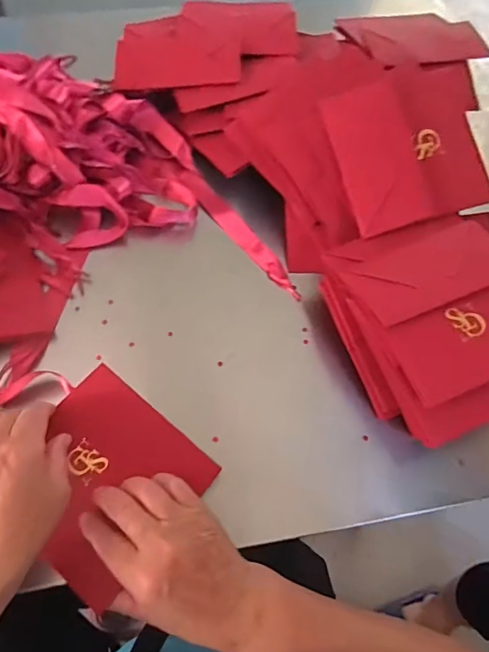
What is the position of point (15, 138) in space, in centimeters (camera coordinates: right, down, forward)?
(-22.2, -17.8, 44.4)

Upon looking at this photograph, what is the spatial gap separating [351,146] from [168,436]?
1.045 ft

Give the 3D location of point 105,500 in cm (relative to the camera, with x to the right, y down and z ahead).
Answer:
(-10.1, 12.8, 32.1)

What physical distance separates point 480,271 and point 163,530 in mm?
338

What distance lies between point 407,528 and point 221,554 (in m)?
0.858

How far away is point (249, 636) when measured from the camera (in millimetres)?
292

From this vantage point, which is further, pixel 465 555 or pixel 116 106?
pixel 465 555

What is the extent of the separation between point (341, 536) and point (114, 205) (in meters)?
0.969

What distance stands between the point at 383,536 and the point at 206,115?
95.5 centimetres

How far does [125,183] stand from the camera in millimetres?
480

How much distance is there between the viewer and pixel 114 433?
375 millimetres

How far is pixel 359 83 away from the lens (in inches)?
19.05

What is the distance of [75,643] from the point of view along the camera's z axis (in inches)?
18.97

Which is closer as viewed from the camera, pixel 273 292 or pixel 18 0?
pixel 273 292

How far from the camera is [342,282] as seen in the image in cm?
43.6

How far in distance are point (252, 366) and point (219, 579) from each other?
1.155 ft

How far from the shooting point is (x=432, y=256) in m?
0.437

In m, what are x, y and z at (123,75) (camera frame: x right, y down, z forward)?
(-0.139, -0.280, 0.538)

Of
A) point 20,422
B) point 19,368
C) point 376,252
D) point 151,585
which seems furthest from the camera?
point 376,252

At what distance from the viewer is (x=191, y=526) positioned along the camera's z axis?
302mm

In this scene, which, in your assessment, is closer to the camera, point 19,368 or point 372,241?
point 19,368

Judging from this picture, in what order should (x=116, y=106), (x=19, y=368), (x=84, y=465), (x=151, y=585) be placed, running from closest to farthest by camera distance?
(x=151, y=585) < (x=84, y=465) < (x=19, y=368) < (x=116, y=106)

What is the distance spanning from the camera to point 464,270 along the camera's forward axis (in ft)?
1.400
